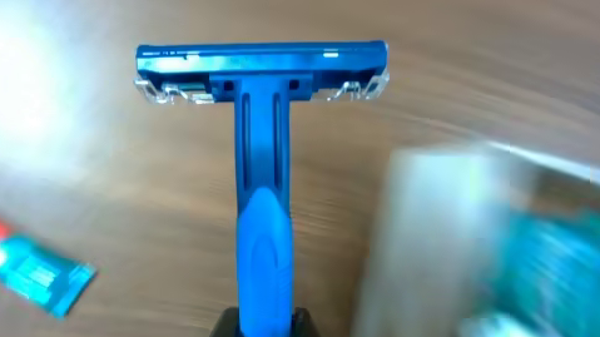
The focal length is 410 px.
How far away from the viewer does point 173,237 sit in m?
0.26

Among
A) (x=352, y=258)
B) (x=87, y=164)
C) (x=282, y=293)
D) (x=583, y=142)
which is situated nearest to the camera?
(x=282, y=293)

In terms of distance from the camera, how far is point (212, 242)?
0.875 ft

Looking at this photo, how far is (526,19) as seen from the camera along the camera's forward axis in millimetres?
326

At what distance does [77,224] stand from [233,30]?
0.16 meters

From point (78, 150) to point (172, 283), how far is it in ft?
0.34

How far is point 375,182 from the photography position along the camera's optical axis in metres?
0.29

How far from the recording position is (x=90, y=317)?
247 millimetres

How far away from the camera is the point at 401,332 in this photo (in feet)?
0.97

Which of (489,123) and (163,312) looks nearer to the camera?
(163,312)

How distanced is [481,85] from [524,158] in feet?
0.21

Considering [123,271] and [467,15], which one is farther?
[467,15]

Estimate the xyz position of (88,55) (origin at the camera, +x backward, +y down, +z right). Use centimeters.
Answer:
(-25.0, -7.1, -13.4)

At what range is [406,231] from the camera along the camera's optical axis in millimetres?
299

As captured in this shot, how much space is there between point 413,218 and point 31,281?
254 mm

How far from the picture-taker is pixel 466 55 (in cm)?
31.4

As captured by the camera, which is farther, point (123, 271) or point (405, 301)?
point (405, 301)

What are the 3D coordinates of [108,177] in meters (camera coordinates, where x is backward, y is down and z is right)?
(-0.251, 0.006, -0.123)

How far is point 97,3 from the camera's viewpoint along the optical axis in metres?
0.25

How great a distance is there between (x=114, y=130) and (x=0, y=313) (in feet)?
0.44

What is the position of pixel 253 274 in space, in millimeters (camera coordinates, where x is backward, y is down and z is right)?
(-73, 19, -9)

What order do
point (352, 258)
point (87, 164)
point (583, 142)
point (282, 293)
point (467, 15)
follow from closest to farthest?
1. point (282, 293)
2. point (87, 164)
3. point (352, 258)
4. point (467, 15)
5. point (583, 142)

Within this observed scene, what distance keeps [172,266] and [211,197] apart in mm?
52
